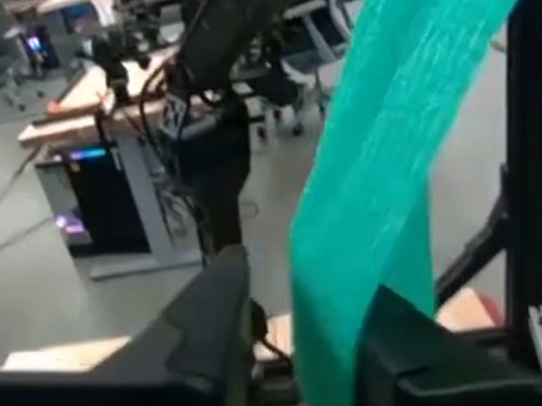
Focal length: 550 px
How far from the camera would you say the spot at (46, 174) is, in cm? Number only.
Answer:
215.6
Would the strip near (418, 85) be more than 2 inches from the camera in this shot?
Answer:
yes
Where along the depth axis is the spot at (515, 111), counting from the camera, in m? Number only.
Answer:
0.549
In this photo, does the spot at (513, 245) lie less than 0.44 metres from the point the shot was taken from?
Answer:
no
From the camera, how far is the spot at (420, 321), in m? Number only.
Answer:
0.074
